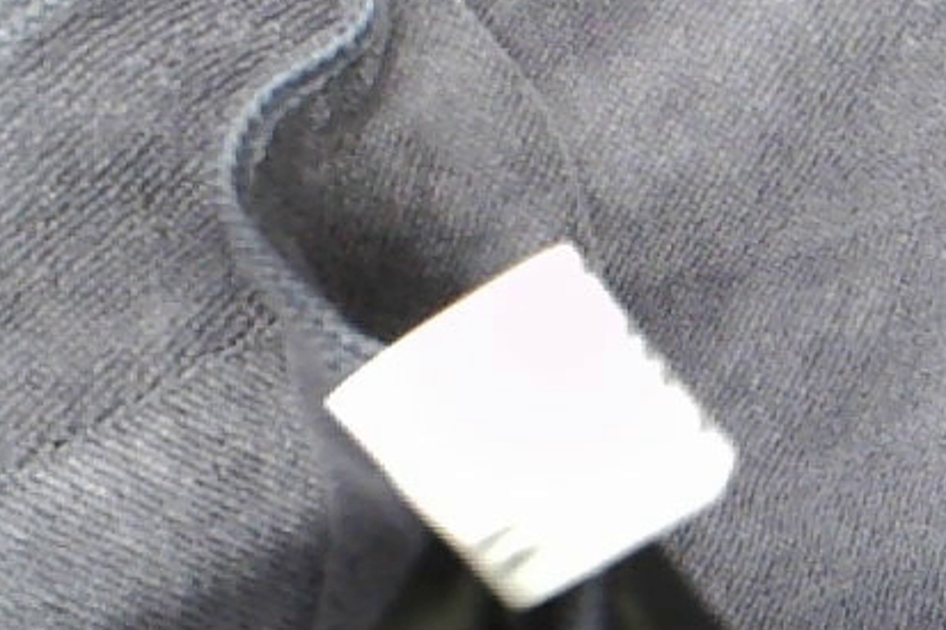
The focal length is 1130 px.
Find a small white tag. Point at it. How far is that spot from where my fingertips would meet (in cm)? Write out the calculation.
Where the fingertips would meet: pixel (524, 598), depth ≈ 12.1 cm
Small white tag: pixel (521, 418), depth ≈ 9.6 cm
Ahead = object depth − fingertip depth = 9.6 − 12.1 = -2.5 cm
Right of the fingertips ≈ 0.0 cm
Down from the fingertips ≈ -2.2 cm
Straight-line distance = √(ahead² + right² + down²) = √((-2.5)² + 0.0² + (-2.2)²) = 3.3 cm
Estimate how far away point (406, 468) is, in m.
0.097
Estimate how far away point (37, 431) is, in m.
0.135
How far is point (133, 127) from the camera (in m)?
0.131
